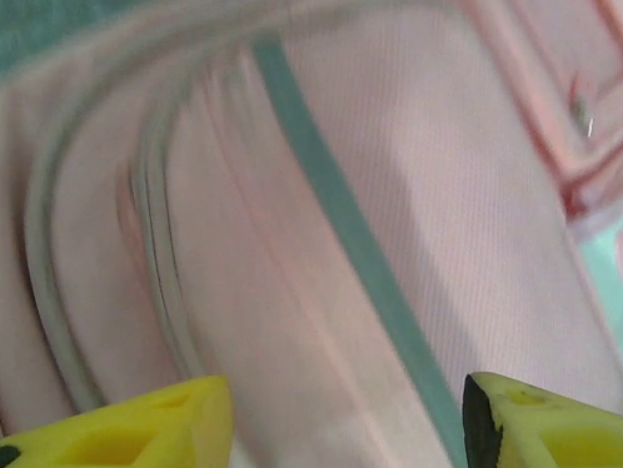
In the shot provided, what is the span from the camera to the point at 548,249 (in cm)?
18.2

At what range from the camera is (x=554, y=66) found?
220 millimetres

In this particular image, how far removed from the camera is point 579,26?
0.803 feet

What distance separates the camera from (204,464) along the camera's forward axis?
0.083m

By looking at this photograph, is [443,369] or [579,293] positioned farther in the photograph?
[579,293]

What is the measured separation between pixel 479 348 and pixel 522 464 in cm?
10.6

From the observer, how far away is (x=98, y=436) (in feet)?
0.249

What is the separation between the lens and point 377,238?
0.157 m

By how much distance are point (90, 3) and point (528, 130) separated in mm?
204

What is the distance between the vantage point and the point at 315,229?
15.6cm

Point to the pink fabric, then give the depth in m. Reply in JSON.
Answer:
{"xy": [445, 205], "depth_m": 0.162}

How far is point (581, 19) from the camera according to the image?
9.75 inches

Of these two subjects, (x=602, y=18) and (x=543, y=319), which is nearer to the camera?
(x=543, y=319)

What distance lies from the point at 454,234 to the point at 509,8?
0.121 m

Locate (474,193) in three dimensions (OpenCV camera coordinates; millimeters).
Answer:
(57, -14, 167)

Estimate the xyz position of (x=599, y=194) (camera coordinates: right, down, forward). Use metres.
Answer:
(0.132, -0.018, 0.216)

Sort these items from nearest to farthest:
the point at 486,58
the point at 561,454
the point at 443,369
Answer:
1. the point at 561,454
2. the point at 443,369
3. the point at 486,58

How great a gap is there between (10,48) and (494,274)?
0.707 ft
